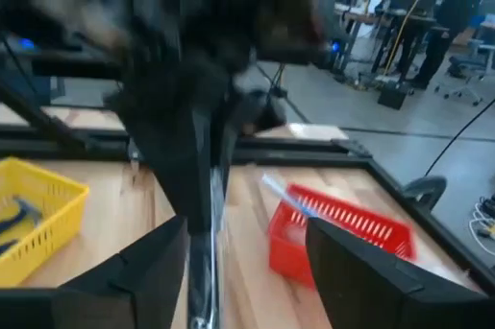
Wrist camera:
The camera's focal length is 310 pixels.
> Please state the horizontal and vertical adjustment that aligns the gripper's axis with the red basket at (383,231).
184 mm right / 143 mm down
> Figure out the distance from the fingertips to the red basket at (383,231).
331 mm
